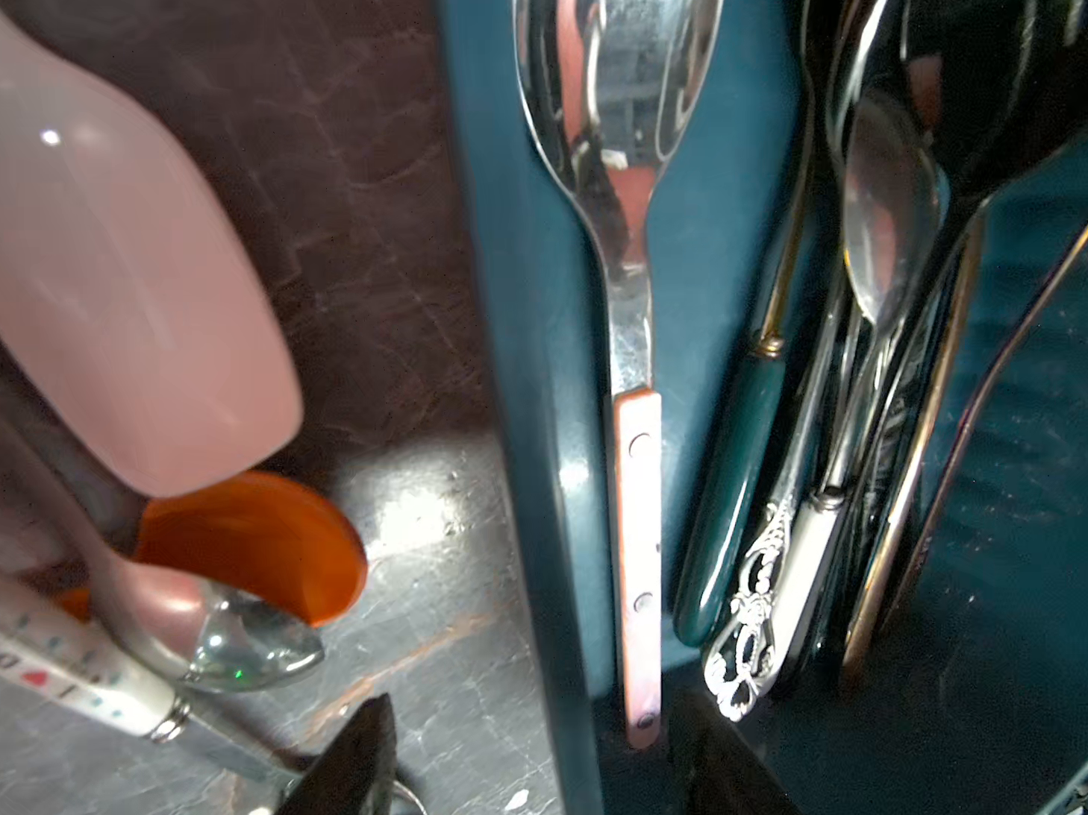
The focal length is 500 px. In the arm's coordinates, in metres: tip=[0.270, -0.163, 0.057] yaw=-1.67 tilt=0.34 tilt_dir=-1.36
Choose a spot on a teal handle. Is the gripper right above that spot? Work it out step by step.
Teal handle: pixel (747, 418)
Where the gripper would land: (481, 575)
Gap right in the image ≈ 0.069 m
Gap up in the image ≈ 0.038 m
Image right, in the arm's axes = (cos(yaw), sin(yaw)) = (cos(-1.67), sin(-1.67)) = (-0.099, -0.995)
Image up, in the arm's axes = (-sin(yaw), cos(yaw)) = (0.995, -0.099)
Move = gap right × image right + gap up × image up = 0.069 × (-0.099, -0.995) + 0.038 × (0.995, -0.099) = (0.031, -0.072) m
Goal = tip + move = (0.270, -0.163) + (0.031, -0.072) = (0.301, -0.235) m
Length of the move = √(0.031² + (-0.072)²) = 0.078 m
Lined up (within 0.02 m)? 0.078 ≥ 0.02, so no
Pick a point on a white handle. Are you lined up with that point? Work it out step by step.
White handle: pixel (638, 406)
Where the gripper would land: (481, 575)
Gap right in the image ≈ 0.036 m
Gap up in the image ≈ 0.045 m
Image right, in the arm's axes = (cos(yaw), sin(yaw)) = (cos(-1.67), sin(-1.67)) = (-0.099, -0.995)
Image up, in the arm's axes = (-sin(yaw), cos(yaw)) = (0.995, -0.099)
Move = gap right × image right + gap up × image up = 0.036 × (-0.099, -0.995) + 0.045 × (0.995, -0.099) = (0.041, -0.040) m
Goal = tip + move = (0.270, -0.163) + (0.041, -0.040) = (0.311, -0.203) m
Length of the move = √(0.041² + (-0.040)²) = 0.057 m
Lined up (within 0.02 m)? 0.057 ≥ 0.02, so no
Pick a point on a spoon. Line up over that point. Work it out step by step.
Spoon: pixel (613, 55)
Where the gripper would land: (481, 575)
Gap right in the image ≈ 0.023 m
Gap up in the image ≈ 0.107 m
Image right, in the arm's axes = (cos(yaw), sin(yaw)) = (cos(-1.67), sin(-1.67)) = (-0.099, -0.995)
Image up, in the arm's axes = (-sin(yaw), cos(yaw)) = (0.995, -0.099)
Move = gap right × image right + gap up × image up = 0.023 × (-0.099, -0.995) + 0.107 × (0.995, -0.099) = (0.104, -0.033) m
Goal = tip + move = (0.270, -0.163) + (0.104, -0.033) = (0.374, -0.196) m
Length of the move = √(0.104² + (-0.033)²) = 0.109 m
Already lined up (within 0.02 m)? 0.109 ≥ 0.02, so no
